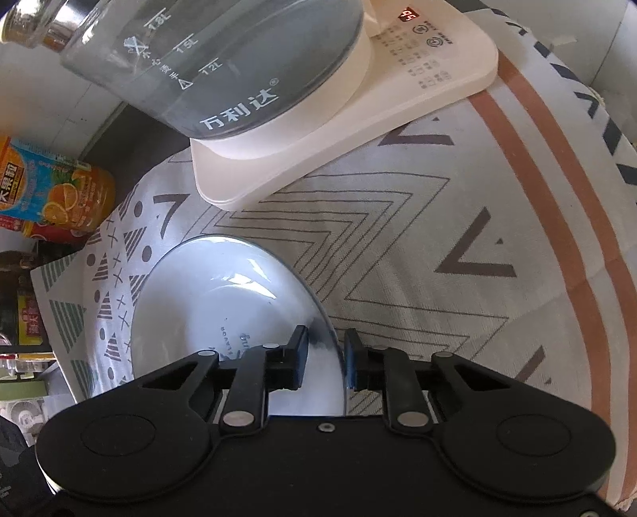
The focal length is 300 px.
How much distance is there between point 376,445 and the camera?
0.162 ft

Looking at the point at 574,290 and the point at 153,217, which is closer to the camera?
the point at 574,290

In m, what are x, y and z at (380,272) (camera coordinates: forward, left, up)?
(0.155, -0.029, -0.005)

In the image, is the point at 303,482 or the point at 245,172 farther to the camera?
the point at 245,172

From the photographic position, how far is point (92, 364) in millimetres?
261

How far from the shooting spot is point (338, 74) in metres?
0.13

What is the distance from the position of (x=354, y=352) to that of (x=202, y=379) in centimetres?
5.3

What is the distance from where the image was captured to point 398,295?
151 millimetres

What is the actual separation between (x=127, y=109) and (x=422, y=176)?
0.29 m

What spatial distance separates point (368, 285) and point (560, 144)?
14.6 cm

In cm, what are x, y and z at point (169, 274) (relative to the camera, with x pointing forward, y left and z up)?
(18.1, 10.6, -0.8)

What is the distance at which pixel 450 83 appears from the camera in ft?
0.44

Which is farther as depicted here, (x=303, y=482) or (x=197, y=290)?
(x=197, y=290)

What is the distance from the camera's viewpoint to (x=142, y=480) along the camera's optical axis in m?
0.03

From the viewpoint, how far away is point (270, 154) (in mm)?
162

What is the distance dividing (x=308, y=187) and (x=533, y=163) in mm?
136

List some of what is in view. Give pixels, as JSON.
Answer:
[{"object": "glass kettle", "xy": [223, 68]}]

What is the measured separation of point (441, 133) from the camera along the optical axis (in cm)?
15.2
